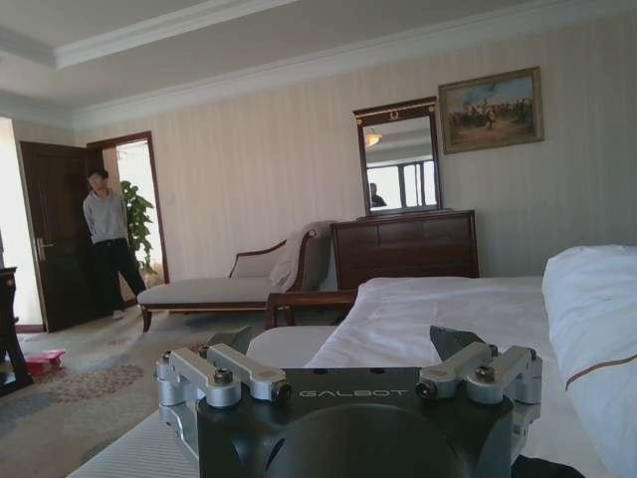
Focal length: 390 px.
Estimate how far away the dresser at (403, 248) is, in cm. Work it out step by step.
Real span ~ 114.0 cm
Endpoints: (334, 255), (475, 242)
Span in pixels = sqrt((475 - 334)**2 + (255 - 242)**2) = 142 px
Distance from the camera = focal length * real span / span in pixels = 390 * 114.0 / 142 = 313.1 cm
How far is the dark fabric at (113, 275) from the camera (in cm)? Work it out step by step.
Real span ~ 45.3 cm
Endpoints: (97, 277), (139, 273)
Span in pixels = sqrt((139 - 97)**2 + (277 - 273)**2) = 42 px
Distance from the camera = focal length * real span / span in pixels = 390 * 45.3 / 42 = 420.6 cm
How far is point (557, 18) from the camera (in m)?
3.13
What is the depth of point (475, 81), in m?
3.35
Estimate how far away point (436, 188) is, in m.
3.50
